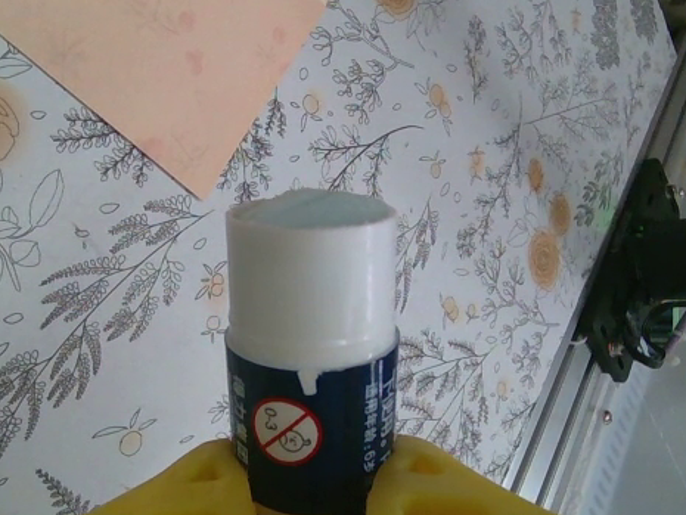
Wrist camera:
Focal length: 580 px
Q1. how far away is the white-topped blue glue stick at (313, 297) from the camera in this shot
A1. Around 70 mm.

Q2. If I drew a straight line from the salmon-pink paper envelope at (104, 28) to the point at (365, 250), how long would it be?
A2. Around 169 mm.

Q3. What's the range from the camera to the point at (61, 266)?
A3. Around 180 mm.

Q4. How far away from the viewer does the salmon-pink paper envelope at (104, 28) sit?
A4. Around 194 mm.

